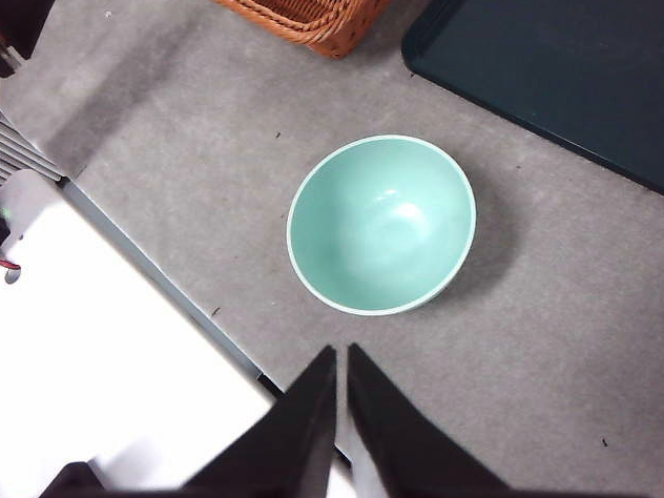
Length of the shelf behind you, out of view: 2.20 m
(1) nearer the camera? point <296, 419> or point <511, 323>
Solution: Point <296, 419>
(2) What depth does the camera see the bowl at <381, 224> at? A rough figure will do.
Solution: 0.34 m
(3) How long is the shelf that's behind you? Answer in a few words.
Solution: 2.20 m
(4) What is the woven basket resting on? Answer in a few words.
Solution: The grey surface
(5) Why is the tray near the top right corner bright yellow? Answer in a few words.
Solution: It isn't yellow; it's dark.
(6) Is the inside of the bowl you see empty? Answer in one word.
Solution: Yes
